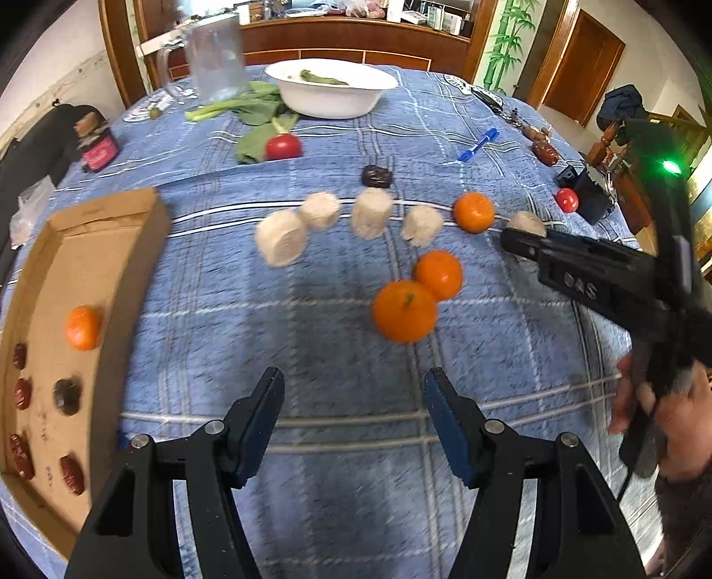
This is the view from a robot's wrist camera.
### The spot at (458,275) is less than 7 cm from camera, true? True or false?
false

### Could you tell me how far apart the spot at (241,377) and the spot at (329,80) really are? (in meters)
about 0.341 m

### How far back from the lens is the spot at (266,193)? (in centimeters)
about 19.9 cm

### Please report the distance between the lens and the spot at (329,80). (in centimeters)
about 26.0 cm

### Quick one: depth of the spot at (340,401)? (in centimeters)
about 14.2 cm

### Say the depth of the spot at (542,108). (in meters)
about 2.546 m

